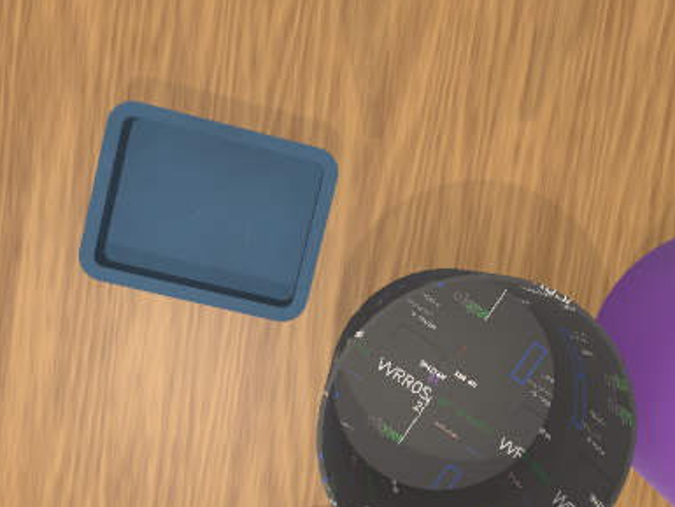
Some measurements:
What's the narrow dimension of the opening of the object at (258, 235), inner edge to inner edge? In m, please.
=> 0.053 metres
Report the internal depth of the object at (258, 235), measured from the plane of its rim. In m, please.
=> 0.014 metres
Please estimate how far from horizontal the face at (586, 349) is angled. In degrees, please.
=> 83 degrees
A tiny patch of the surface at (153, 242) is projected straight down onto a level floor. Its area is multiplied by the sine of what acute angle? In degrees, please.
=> 90 degrees
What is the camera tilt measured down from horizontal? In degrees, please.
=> 82 degrees
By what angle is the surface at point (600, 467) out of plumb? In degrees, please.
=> 7 degrees
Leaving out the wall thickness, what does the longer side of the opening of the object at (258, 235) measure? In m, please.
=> 0.071 metres
